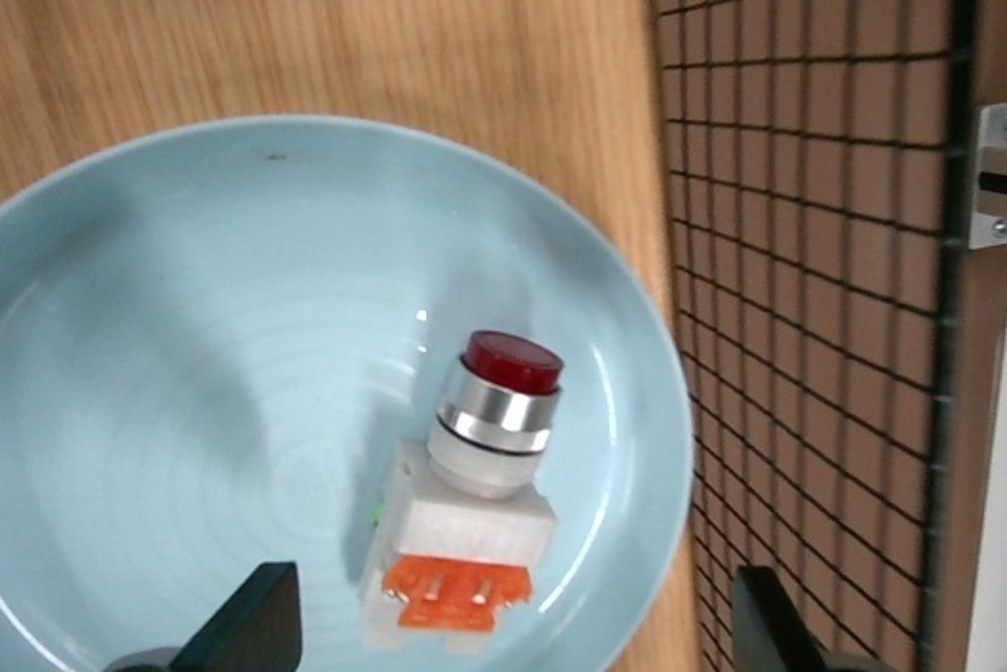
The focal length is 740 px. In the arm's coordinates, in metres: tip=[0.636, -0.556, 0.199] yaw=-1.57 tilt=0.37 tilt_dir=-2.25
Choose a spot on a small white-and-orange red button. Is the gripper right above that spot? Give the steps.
Small white-and-orange red button: pixel (469, 503)
Spot straight below the gripper: (499, 558)
Gap right in the picture ~ -0.007 m
Gap up in the picture ~ 0.016 m
Picture right, in the arm's axes = (cos(yaw), sin(yaw)) = (cos(-1.57), sin(-1.57)) = (0.001, -1.000)
Picture up, in the arm's axes = (-sin(yaw), cos(yaw)) = (1.000, 0.001)
Move = gap right * picture right + gap up * picture up = -0.007 * (0.001, -1.000) + 0.016 * (1.000, 0.001) = (0.016, 0.007) m
New position = tip + move = (0.636, -0.556) + (0.016, 0.007) = (0.652, -0.549) m
Length of the move = sqrt(0.016**2 + 0.007**2) = 0.017 m
Lined up (within 0.02 m)? 0.017 < 0.02, so yes
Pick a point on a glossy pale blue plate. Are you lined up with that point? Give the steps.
Glossy pale blue plate: pixel (120, 379)
Spot straight below the gripper: (499, 558)
Gap right in the picture ~ -0.081 m
Gap up in the picture ~ 0.048 m
Picture right, in the arm's axes = (cos(yaw), sin(yaw)) = (cos(-1.57), sin(-1.57)) = (0.001, -1.000)
Picture up, in the arm's axes = (-sin(yaw), cos(yaw)) = (1.000, 0.001)
Move = gap right * picture right + gap up * picture up = -0.081 * (0.001, -1.000) + 0.048 * (1.000, 0.001) = (0.048, 0.081) m
New position = tip + move = (0.636, -0.556) + (0.048, 0.081) = (0.684, -0.475) m
Length of the move = sqrt(0.048**2 + 0.081**2) = 0.094 m
Lined up (within 0.02 m)? 0.094 >= 0.02, so no
